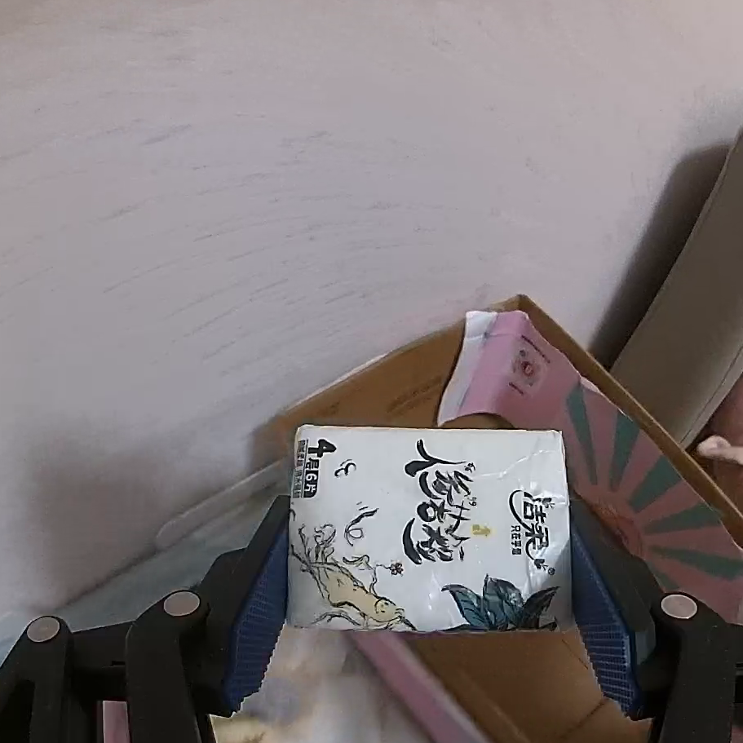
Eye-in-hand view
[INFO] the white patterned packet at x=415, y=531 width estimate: 63 mm
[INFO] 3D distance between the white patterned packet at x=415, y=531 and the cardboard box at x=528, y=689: 226 mm
